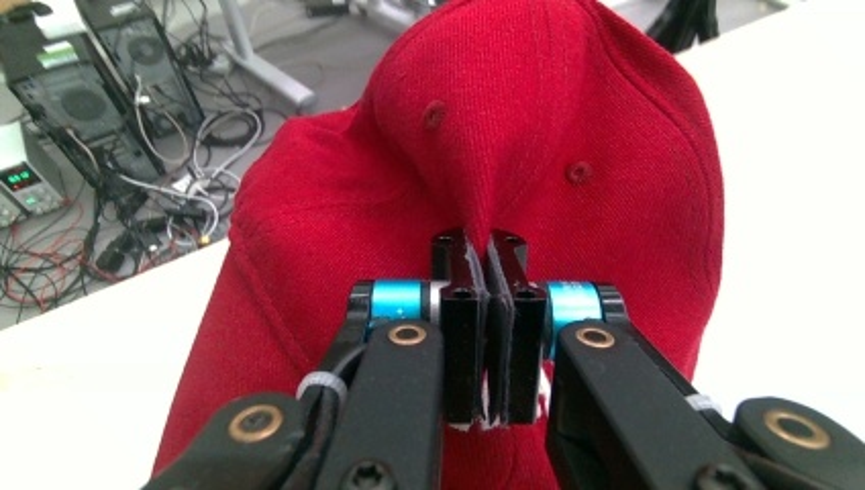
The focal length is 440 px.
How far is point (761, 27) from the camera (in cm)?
46.7
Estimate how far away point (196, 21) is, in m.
1.68
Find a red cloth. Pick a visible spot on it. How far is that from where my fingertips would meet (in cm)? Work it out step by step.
Where the fingertips would meet: pixel (470, 274), depth ≈ 11.4 cm
Red cloth: pixel (523, 127), depth ≈ 12.5 cm
Ahead = object depth − fingertip depth = 12.5 − 11.4 = 1.1 cm
Right of the fingertips ≈ 1.6 cm
Down from the fingertips ≈ -4.1 cm
Total distance = √(ahead² + right² + down²) = √(1.1² + 1.6² + (-4.1)²) = 4.5 cm
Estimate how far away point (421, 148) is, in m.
0.13
